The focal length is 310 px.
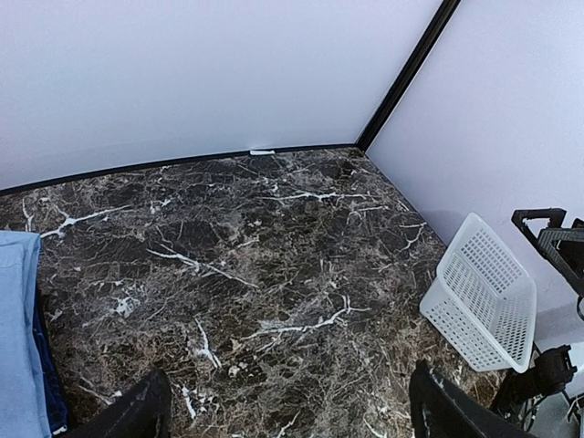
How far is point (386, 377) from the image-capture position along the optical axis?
419mm

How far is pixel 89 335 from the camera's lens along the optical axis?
30.8cm

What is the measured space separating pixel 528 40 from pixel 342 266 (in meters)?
0.69

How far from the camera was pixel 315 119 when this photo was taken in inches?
29.33

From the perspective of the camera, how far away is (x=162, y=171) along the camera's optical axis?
53.1 cm

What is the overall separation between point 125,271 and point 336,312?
0.32 m

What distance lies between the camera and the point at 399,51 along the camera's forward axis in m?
0.69

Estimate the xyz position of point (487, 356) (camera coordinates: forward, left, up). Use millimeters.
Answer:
(433, -357, -239)

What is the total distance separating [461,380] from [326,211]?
0.43 metres

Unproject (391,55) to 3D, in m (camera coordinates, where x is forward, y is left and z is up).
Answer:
(0.692, -0.273, 0.421)

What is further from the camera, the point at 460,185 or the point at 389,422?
the point at 460,185

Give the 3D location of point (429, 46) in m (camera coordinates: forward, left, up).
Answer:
(0.686, -0.388, 0.465)

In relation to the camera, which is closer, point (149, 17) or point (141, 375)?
point (141, 375)

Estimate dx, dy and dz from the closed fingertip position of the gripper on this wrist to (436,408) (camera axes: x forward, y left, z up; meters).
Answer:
(-0.021, -0.041, 0.000)

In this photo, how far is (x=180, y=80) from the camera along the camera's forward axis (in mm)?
464

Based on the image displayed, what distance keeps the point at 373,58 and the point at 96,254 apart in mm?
711

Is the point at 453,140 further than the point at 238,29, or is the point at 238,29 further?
the point at 453,140

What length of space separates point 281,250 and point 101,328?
11.90 inches

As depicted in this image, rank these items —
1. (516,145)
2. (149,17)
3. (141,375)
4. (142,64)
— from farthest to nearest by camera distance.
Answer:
1. (516,145)
2. (142,64)
3. (149,17)
4. (141,375)

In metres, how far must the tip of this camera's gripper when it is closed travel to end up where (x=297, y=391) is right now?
0.32

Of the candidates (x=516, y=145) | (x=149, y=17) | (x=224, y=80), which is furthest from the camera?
(x=516, y=145)

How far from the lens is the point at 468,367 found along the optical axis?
1.583ft

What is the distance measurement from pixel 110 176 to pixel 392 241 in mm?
567

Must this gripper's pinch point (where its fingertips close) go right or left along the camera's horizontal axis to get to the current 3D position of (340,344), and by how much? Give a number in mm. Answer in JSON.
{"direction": "right", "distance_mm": 81}

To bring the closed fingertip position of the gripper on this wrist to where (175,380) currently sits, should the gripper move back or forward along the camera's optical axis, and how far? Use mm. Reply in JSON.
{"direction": "forward", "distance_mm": 225}

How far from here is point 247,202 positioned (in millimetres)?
559

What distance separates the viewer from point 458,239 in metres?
0.56
